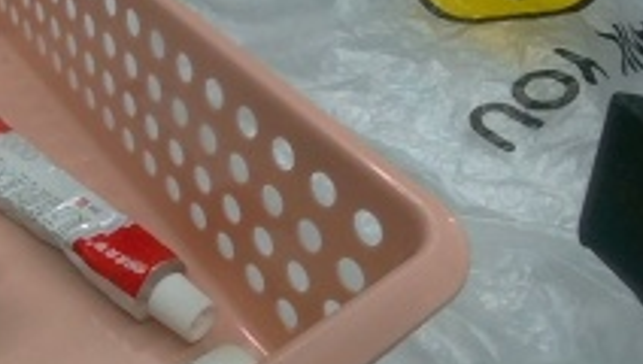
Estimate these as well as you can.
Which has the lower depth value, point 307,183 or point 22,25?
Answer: point 307,183
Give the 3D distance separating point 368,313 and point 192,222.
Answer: 109 millimeters
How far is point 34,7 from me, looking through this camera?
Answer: 257 millimeters
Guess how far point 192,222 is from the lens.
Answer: 213 millimeters
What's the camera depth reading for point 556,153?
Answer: 303 millimeters
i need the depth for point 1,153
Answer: 226 millimeters
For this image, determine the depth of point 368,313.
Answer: 117 millimeters
